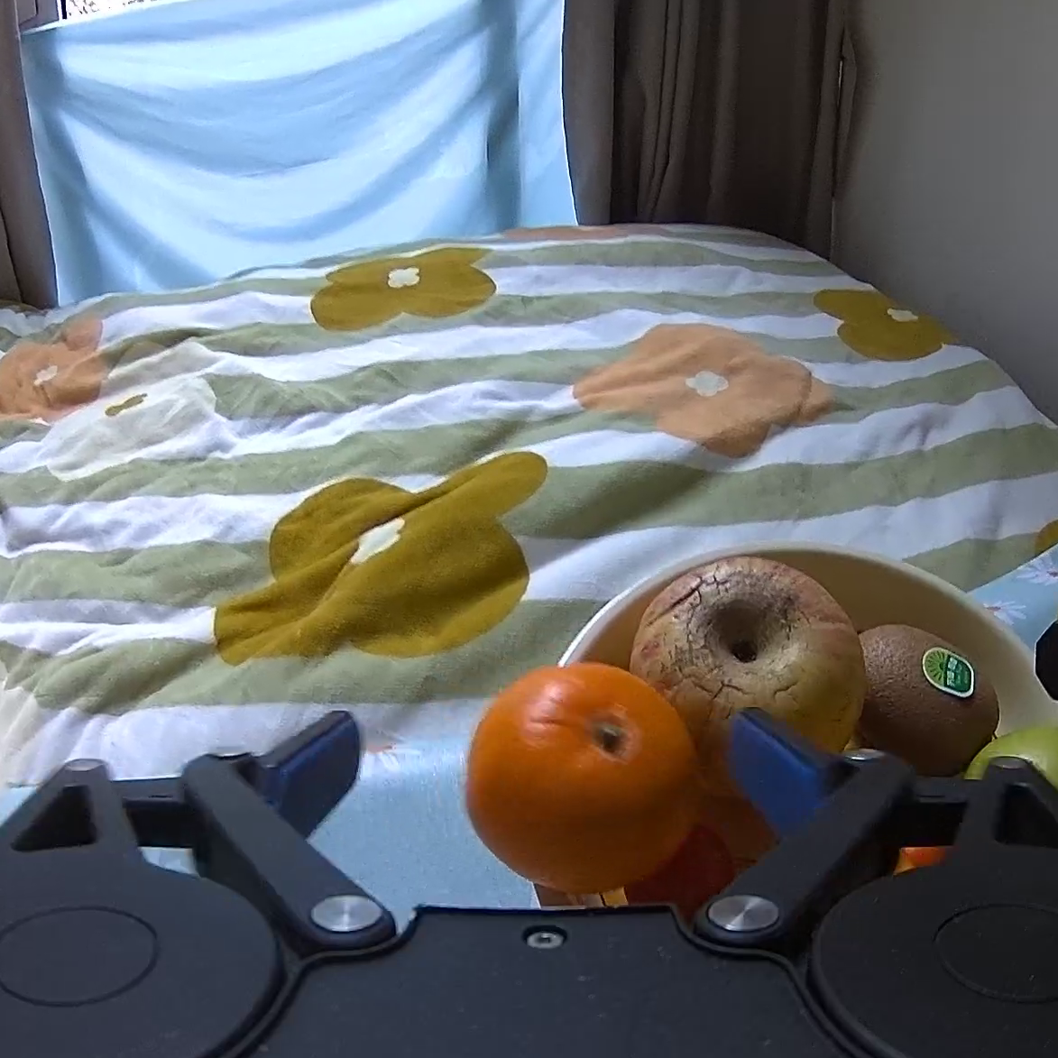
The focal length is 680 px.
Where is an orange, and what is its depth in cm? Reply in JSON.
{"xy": [583, 783], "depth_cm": 14.0}
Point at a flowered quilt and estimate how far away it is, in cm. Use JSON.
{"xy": [142, 534], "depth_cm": 58.4}
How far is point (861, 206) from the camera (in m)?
1.113
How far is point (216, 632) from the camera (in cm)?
49.6
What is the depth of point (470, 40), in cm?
103.2
